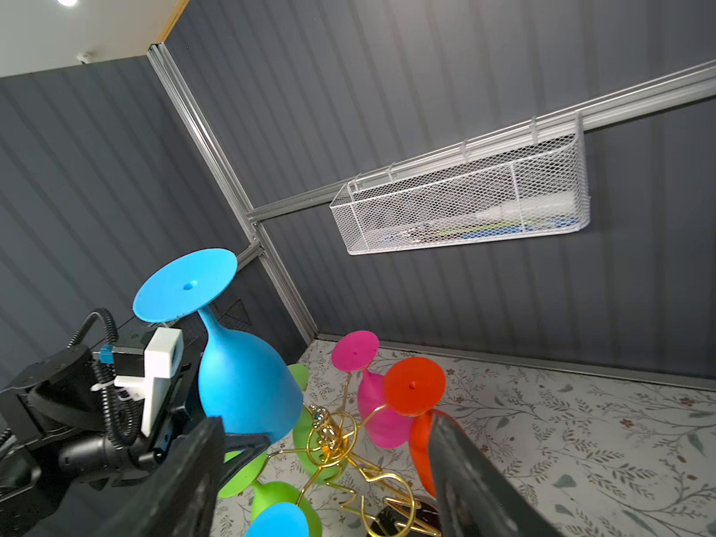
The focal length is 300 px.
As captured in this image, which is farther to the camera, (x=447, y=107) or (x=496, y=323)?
(x=496, y=323)

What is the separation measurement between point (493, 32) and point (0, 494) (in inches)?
28.74

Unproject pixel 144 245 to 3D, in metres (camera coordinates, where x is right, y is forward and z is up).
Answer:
(-0.539, 0.703, 0.056)

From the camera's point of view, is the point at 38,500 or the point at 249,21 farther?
the point at 249,21

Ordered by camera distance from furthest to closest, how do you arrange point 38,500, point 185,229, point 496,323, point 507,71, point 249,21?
point 185,229 > point 496,323 > point 249,21 > point 507,71 > point 38,500

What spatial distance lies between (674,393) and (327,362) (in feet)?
2.417

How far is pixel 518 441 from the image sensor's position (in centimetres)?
57.7

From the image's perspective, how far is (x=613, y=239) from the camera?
52.1 cm

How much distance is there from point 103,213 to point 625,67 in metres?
0.955

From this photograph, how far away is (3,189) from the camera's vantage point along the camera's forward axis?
508 mm

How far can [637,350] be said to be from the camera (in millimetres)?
605

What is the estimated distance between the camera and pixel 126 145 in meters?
0.678

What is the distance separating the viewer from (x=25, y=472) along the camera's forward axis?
0.242 meters

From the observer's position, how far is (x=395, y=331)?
36.12 inches

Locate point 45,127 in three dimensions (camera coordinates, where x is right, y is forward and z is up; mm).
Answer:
(-657, 558, 279)

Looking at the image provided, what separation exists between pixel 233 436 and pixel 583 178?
19.13 inches

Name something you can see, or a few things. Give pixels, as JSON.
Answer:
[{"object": "pink glass", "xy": [378, 419]}, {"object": "wine glass rack", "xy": [330, 439]}]

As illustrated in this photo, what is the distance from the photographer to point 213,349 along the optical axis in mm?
236
